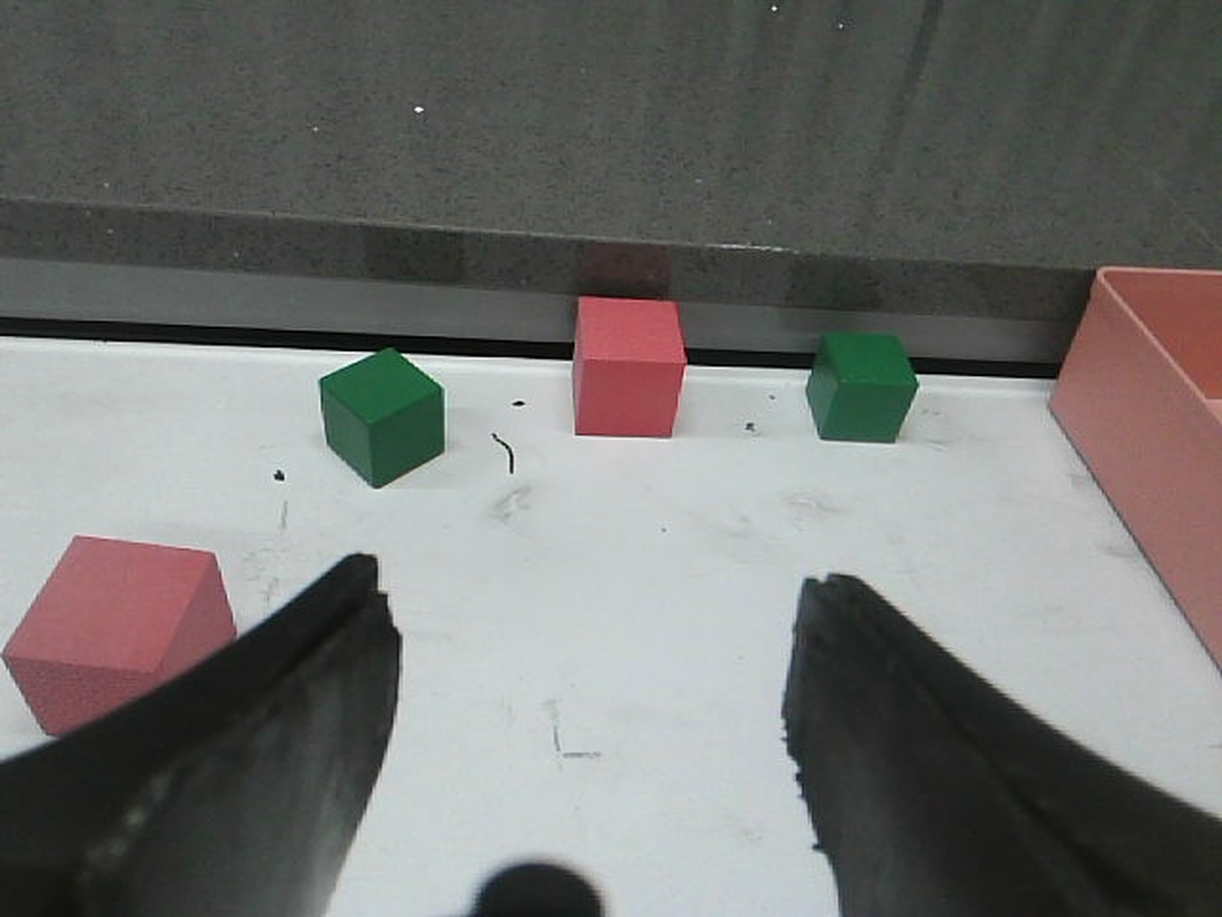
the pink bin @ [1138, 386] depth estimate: 53.5 cm
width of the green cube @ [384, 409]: 7.1 cm
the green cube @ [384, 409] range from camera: 49.3 cm
